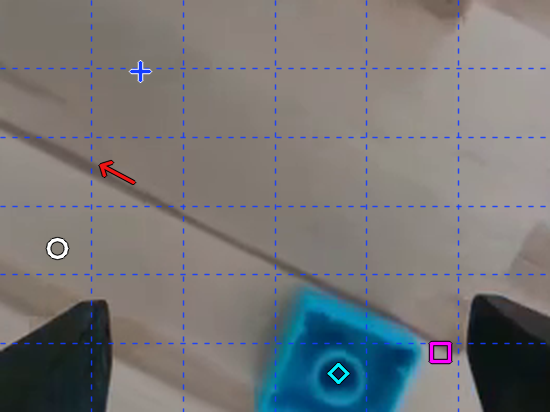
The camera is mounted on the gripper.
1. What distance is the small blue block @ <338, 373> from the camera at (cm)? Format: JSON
{"estimate_cm": 17.1}
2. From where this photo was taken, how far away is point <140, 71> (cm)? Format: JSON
{"estimate_cm": 18.2}
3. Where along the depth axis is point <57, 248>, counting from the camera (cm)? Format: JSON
{"estimate_cm": 18.5}
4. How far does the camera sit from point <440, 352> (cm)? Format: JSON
{"estimate_cm": 19.2}
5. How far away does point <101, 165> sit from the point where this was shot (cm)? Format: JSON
{"estimate_cm": 18.3}
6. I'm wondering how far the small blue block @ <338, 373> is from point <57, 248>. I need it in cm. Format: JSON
{"estimate_cm": 8.3}
